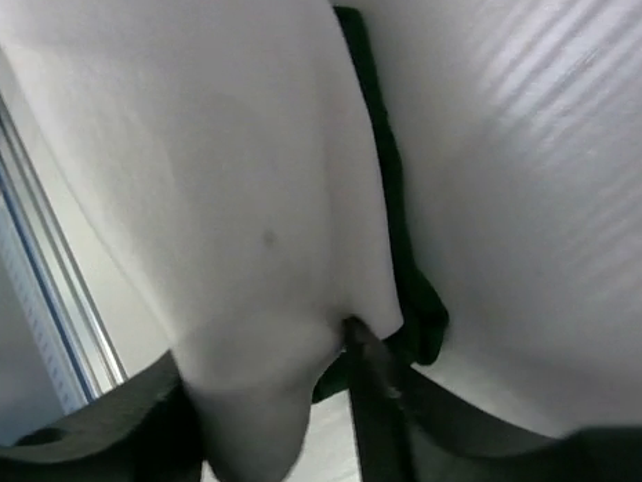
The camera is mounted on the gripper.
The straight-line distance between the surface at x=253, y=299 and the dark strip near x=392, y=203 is 0.048 m.
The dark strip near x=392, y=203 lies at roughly 0.145 m from the camera.
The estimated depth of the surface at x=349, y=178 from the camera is 0.133 m.
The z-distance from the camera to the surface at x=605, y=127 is 0.108 m.
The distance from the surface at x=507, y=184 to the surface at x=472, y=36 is 0.034 m.
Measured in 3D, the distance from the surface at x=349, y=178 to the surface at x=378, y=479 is 0.068 m.
